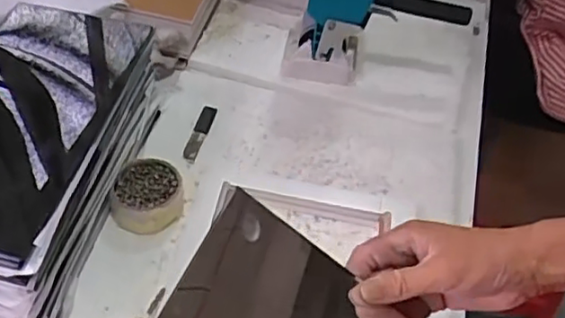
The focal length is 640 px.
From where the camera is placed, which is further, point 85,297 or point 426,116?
point 426,116

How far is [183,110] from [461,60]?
0.449 metres

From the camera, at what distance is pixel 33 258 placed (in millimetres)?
539

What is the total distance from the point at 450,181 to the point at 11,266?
21.97 inches

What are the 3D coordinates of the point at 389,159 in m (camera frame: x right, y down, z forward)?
(0.138, 0.000, 0.867)

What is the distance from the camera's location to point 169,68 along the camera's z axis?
0.953 meters

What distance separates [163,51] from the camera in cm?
97.0

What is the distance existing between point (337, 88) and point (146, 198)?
36.3 cm

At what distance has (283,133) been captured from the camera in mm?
882

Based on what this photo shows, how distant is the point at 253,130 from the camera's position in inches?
34.73

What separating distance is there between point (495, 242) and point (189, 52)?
604 mm

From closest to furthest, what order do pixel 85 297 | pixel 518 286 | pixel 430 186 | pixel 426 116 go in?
pixel 518 286
pixel 85 297
pixel 430 186
pixel 426 116

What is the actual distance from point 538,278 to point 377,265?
117mm

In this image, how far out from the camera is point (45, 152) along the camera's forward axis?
271.4 centimetres

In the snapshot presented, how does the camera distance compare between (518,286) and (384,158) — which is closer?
(518,286)

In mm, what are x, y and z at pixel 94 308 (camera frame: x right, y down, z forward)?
(-201, 160, 668)

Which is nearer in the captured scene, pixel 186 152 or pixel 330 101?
pixel 186 152

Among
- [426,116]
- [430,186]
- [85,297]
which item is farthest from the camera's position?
[426,116]

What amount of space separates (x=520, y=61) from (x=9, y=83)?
1790 mm

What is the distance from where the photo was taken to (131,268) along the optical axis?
2.301 ft

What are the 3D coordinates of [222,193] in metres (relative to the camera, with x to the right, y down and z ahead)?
(-0.076, 0.043, 0.791)

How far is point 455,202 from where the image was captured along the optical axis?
841 millimetres

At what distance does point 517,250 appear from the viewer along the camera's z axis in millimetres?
514
